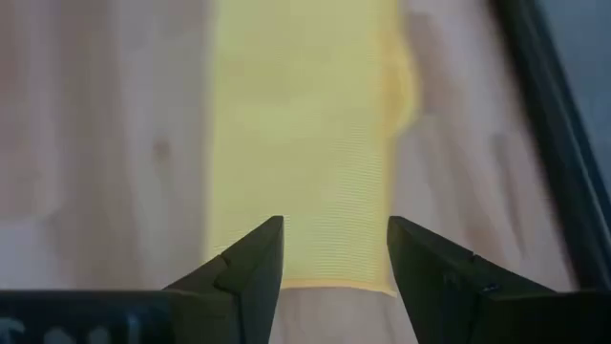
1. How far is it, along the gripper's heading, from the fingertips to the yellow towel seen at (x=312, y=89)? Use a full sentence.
Ignoring sideways offset, the yellow towel seen at (x=312, y=89) is ahead of the fingertips along the tool axis by 13.9 centimeters.
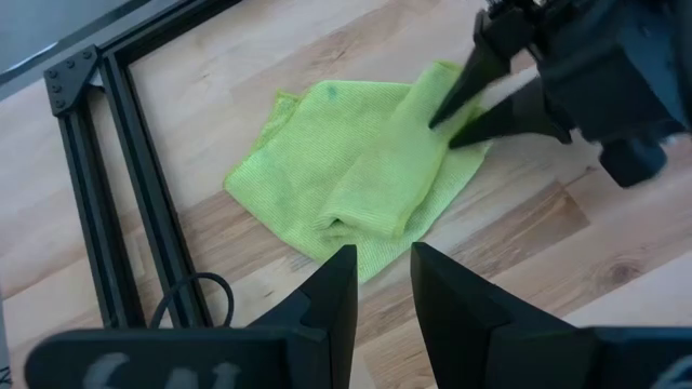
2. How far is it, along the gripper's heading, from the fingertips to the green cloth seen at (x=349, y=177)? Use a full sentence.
Ignoring sideways offset, the green cloth seen at (x=349, y=177) is ahead of the fingertips along the tool axis by 15.1 centimeters.
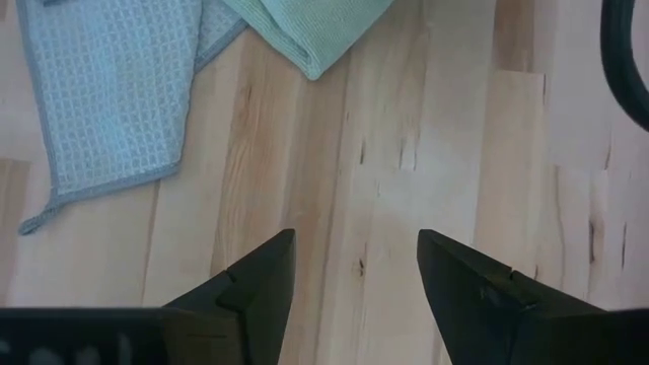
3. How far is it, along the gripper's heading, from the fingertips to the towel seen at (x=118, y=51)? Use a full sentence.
Ignoring sideways offset, the towel seen at (x=118, y=51) is ahead of the fingertips along the tool axis by 14.9 centimeters.
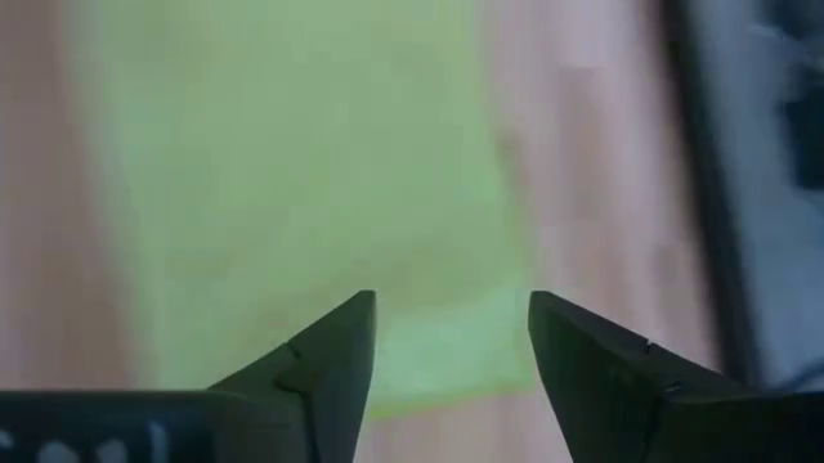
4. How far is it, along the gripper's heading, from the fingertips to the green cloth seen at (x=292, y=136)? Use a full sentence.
Ignoring sideways offset, the green cloth seen at (x=292, y=136) is ahead of the fingertips along the tool axis by 8.0 centimeters.
